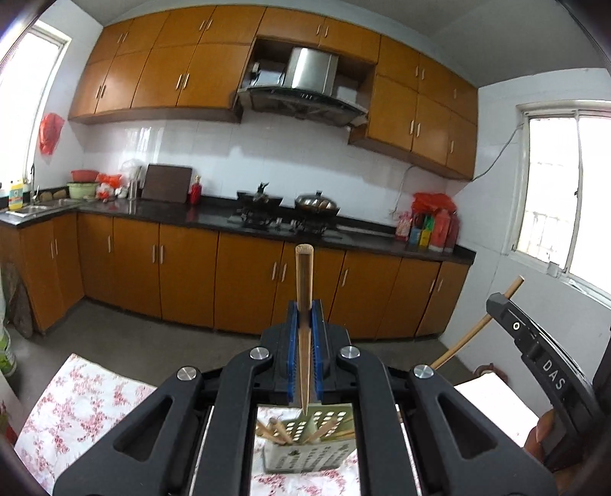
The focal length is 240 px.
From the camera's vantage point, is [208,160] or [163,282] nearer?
[163,282]

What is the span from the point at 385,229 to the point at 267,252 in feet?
3.829

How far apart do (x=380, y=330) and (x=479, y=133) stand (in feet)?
6.439

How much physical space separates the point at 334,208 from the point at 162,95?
1.454 m

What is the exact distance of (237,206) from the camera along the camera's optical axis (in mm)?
1762

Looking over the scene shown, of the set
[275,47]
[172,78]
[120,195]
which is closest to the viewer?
[172,78]

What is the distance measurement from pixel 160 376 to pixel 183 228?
0.846 m

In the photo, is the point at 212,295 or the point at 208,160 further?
the point at 208,160

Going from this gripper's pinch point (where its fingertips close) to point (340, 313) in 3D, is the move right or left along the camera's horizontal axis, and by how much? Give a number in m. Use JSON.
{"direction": "right", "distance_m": 0.240}

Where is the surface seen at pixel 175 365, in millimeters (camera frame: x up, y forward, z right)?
(-667, 1066, -734)

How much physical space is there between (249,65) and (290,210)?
1.146 metres

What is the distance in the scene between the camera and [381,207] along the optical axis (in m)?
1.968

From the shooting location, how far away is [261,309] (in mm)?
1434

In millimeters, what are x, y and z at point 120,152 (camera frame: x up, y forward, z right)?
(849, 1483, -1635)

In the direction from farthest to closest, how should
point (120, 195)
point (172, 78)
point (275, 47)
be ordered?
point (120, 195) > point (275, 47) > point (172, 78)

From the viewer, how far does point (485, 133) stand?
4.716ft

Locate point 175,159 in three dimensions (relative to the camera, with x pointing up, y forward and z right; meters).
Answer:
(0.718, 1.602, -1.048)

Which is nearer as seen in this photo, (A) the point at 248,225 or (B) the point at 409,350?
(A) the point at 248,225

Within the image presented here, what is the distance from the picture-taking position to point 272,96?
1232 millimetres

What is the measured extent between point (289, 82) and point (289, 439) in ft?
5.722

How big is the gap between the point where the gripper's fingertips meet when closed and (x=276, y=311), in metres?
1.383

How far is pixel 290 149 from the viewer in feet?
5.693

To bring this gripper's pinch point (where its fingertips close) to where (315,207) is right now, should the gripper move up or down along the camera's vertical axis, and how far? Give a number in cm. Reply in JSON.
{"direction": "up", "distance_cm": 29.6}

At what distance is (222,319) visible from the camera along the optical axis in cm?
141.5

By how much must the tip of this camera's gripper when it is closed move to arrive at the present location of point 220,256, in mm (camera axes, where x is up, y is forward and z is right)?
(-17, 1168, -487)

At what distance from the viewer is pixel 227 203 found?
5.725 ft

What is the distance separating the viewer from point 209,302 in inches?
53.83
